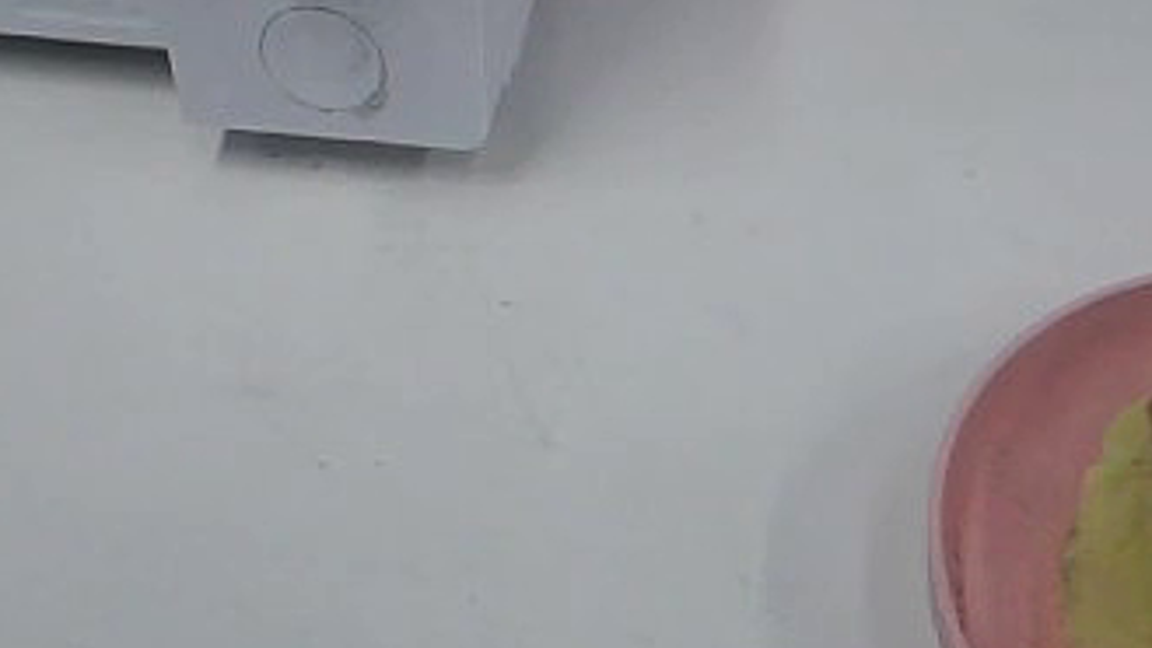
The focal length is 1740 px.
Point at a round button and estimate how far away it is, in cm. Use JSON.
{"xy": [320, 54], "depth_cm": 50.1}
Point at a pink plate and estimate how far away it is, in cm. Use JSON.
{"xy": [1020, 450], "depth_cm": 45.1}
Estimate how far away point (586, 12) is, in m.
0.598
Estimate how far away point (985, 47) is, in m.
0.590
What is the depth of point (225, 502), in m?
0.458
